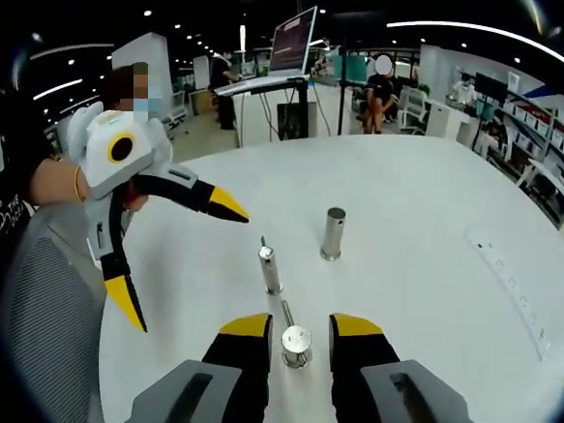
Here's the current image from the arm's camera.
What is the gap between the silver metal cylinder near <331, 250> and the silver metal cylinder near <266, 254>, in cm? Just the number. 6.5
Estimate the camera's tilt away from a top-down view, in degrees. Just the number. 50
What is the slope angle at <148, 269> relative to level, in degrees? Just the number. 0
